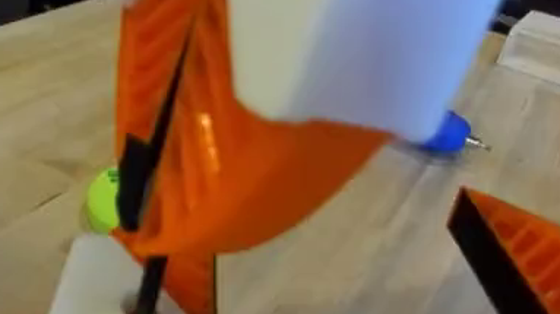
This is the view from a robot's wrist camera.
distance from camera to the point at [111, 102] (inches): 21.6
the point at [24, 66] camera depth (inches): 22.9
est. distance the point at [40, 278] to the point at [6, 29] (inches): 17.2
